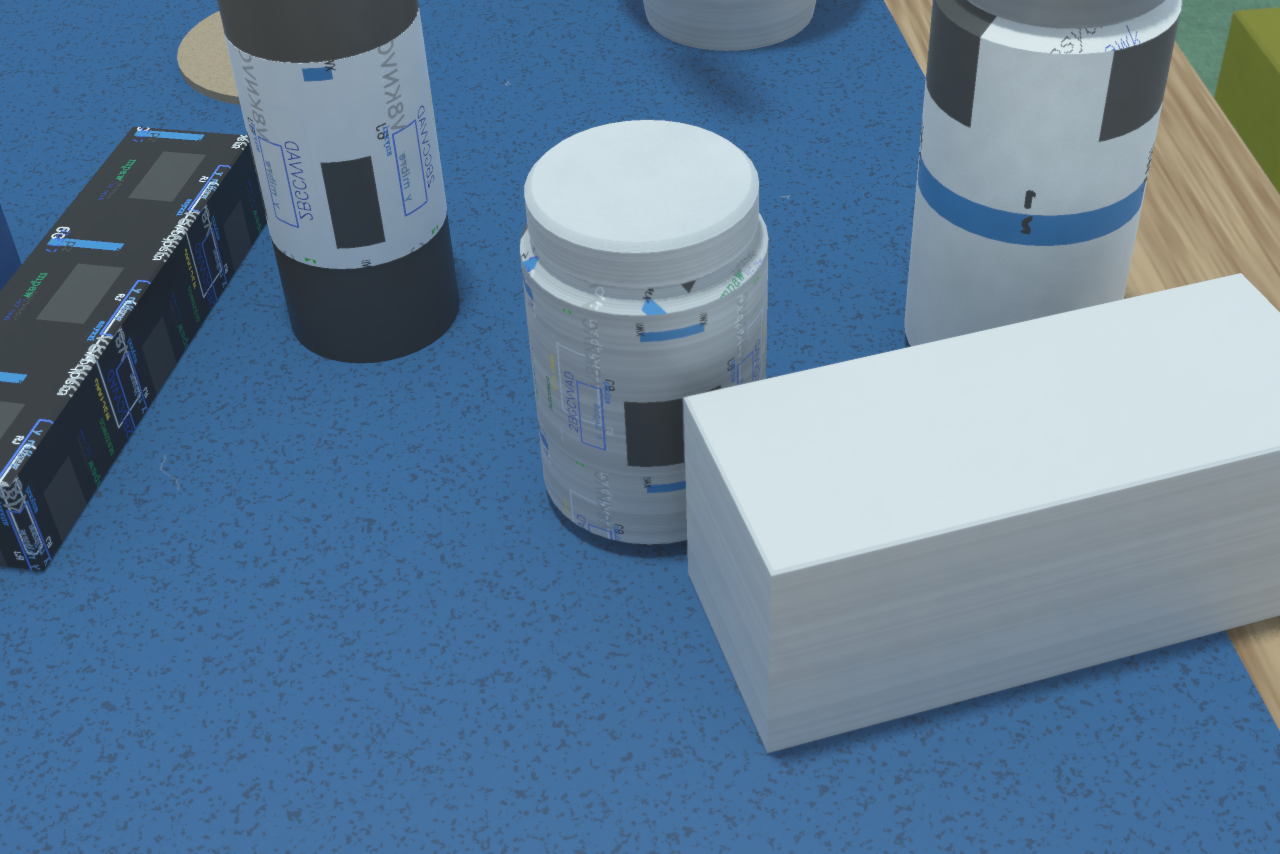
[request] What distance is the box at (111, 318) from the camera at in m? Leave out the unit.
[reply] 0.523
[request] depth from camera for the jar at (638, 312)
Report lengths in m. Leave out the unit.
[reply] 0.426
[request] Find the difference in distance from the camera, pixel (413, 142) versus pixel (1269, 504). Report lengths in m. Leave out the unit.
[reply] 0.094
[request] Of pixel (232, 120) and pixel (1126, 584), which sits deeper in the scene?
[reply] pixel (232, 120)
